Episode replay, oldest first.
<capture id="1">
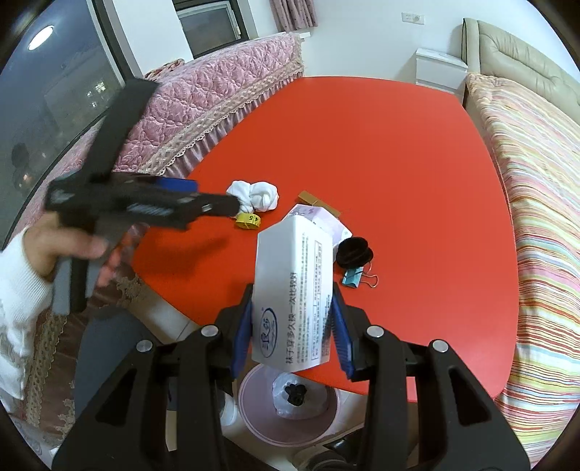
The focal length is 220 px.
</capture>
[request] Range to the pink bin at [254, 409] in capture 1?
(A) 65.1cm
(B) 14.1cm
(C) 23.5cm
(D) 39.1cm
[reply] (D)
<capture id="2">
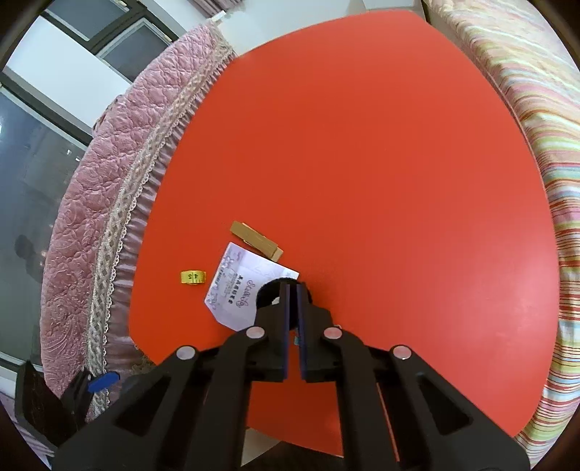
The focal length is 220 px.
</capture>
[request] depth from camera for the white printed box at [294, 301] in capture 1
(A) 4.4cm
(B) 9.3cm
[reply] (B)
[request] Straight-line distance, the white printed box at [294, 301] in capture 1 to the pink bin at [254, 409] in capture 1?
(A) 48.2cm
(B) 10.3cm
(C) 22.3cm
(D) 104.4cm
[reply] (A)
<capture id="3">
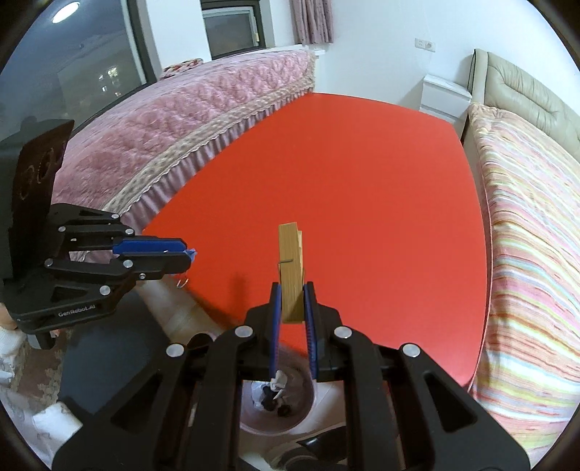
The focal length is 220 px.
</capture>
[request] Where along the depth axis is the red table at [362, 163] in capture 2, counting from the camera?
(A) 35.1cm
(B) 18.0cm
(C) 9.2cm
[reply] (B)
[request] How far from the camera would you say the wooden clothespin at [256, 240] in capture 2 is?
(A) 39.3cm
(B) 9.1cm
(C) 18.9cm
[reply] (C)
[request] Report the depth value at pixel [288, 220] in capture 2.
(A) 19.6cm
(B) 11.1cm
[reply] (A)
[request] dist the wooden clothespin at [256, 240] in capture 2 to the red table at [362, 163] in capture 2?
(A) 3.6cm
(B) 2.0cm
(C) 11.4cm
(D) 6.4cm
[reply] (C)
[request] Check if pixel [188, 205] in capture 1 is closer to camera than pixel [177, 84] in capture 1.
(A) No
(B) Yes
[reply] (B)
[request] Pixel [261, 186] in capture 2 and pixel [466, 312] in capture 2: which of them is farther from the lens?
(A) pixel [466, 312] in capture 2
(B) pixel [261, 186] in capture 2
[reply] (B)
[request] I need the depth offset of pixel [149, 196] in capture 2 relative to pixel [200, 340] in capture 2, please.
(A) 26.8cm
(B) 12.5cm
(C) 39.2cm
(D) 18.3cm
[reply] (D)
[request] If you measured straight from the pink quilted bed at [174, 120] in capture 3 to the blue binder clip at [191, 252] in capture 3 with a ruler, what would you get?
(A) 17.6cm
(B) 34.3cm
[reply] (B)
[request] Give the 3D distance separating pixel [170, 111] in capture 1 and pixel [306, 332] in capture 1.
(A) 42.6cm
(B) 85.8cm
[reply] (A)
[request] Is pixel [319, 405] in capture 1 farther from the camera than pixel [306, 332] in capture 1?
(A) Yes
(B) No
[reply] (A)
